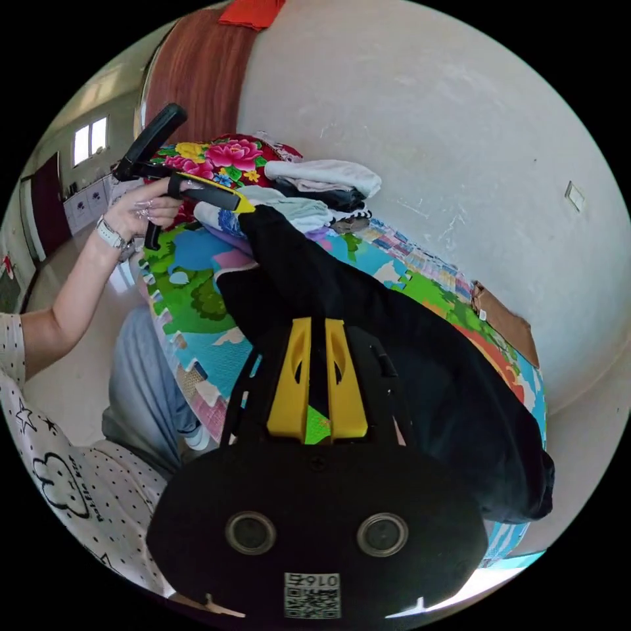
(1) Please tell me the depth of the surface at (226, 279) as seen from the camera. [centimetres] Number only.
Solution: 39.0
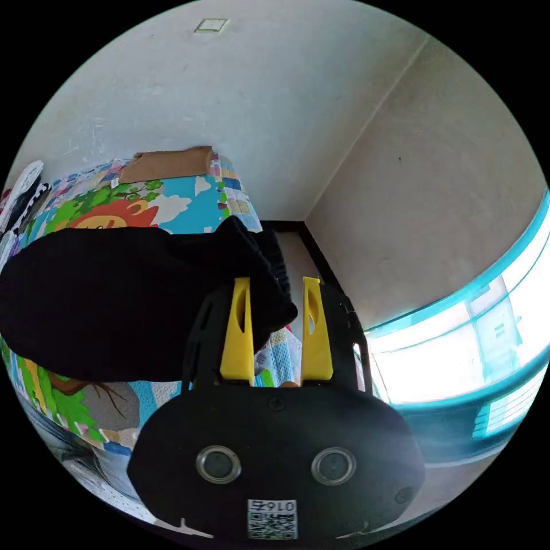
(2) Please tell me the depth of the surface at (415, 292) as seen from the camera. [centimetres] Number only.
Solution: 80.6
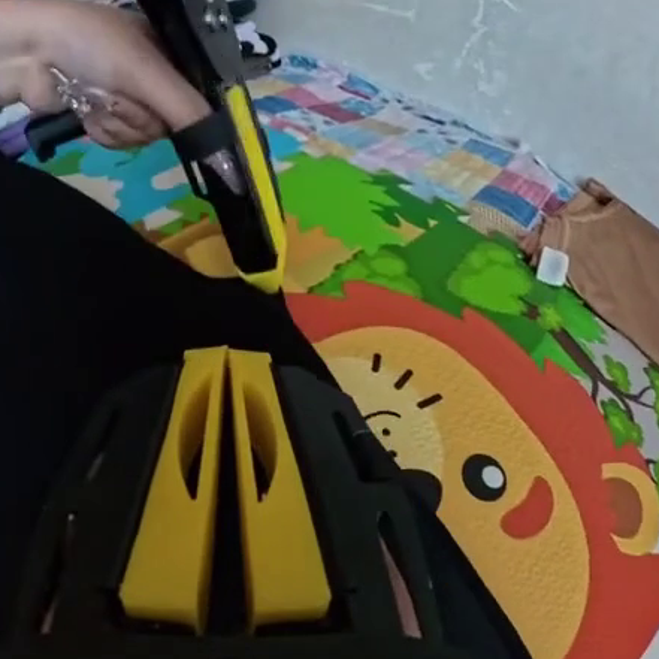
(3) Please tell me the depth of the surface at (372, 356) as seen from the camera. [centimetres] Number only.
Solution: 34.4
